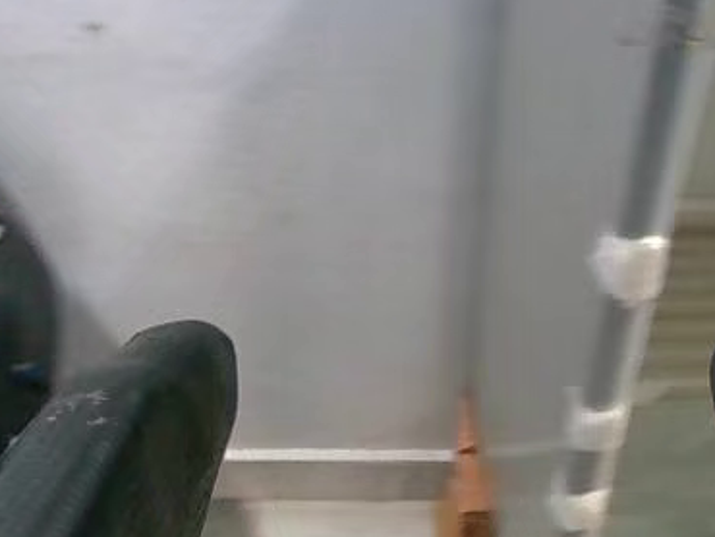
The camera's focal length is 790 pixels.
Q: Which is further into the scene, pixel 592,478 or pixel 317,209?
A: pixel 317,209
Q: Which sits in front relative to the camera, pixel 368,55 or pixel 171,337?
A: pixel 171,337
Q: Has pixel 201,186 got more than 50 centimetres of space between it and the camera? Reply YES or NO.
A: YES
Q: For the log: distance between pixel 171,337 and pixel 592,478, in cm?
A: 50.7 centimetres
